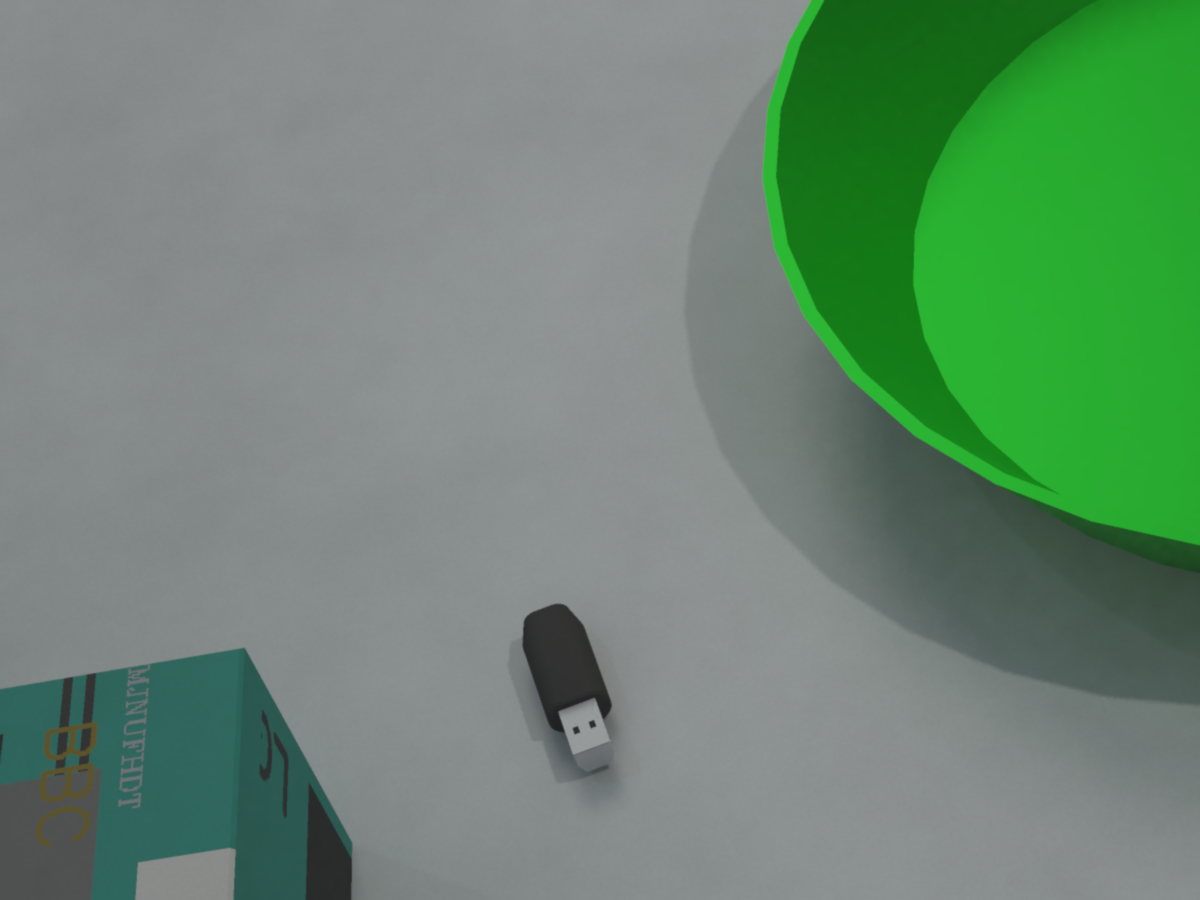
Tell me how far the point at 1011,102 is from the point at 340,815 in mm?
232

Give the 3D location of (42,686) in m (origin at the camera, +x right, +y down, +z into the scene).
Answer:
(-0.105, 0.045, 0.559)

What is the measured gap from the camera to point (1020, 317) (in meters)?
0.652

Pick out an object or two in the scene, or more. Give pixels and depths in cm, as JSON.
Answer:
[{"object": "plug", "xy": [569, 682], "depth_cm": 60.9}]

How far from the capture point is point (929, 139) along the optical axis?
68.6 centimetres

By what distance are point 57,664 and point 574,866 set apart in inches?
5.37

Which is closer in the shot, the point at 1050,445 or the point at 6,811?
the point at 6,811

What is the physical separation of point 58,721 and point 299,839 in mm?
52

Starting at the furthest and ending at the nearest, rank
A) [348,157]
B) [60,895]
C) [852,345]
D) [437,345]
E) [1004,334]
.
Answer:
[348,157], [437,345], [1004,334], [852,345], [60,895]

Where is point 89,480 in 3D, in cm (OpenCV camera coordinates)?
(-11.9, 0.7, 69.0)

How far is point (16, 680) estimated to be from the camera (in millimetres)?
657

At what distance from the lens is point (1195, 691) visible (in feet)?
1.925

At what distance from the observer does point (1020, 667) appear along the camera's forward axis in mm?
599

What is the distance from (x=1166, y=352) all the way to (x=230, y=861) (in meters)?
0.238

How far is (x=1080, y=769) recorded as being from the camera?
581mm

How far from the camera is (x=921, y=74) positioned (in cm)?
68.7

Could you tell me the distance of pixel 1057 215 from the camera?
2.192 ft
